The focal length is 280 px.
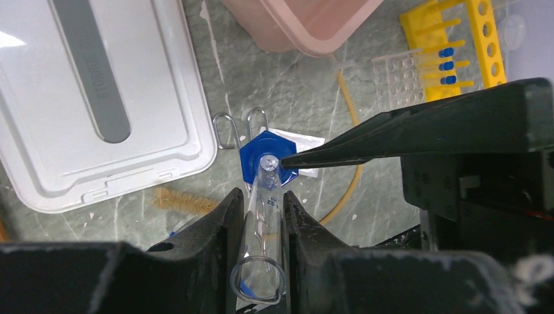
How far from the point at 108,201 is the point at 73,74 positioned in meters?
0.148

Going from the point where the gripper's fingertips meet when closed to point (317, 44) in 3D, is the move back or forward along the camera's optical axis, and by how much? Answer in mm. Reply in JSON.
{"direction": "forward", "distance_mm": 103}

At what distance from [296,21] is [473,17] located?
12.81 inches

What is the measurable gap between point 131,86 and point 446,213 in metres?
0.322

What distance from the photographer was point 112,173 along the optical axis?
0.321 m

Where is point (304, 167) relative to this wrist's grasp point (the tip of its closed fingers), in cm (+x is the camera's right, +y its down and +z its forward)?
(2.2, -1.2, 1.0)

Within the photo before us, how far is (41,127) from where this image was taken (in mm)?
290

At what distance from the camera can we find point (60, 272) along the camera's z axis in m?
0.032

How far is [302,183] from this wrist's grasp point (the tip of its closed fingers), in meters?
0.292

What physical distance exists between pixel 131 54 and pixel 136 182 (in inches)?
5.72

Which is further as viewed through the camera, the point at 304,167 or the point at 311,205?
the point at 311,205

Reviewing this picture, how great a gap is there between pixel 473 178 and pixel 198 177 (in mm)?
313

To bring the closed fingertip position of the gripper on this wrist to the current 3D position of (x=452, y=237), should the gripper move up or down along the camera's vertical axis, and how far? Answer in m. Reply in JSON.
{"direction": "down", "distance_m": 0.028}

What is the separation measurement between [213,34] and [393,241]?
473 mm

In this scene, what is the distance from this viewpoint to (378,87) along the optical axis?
0.462 meters

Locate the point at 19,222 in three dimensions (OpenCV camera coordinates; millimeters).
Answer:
(-282, 69, 307)

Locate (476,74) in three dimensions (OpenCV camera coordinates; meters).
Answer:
(0.398, -0.168, 0.553)

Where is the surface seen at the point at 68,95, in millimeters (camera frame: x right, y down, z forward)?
(-219, -66, 294)

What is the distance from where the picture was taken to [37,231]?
1.031 feet

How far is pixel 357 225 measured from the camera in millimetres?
495

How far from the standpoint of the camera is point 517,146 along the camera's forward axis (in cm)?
8.9

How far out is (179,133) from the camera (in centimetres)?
34.4

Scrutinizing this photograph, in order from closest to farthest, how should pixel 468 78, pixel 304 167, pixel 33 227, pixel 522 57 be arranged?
1. pixel 304 167
2. pixel 33 227
3. pixel 468 78
4. pixel 522 57

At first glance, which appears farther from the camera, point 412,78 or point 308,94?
point 412,78

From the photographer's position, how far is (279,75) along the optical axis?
0.396 m

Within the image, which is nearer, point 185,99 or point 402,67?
point 185,99

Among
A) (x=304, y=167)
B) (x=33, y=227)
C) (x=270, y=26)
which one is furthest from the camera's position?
(x=33, y=227)
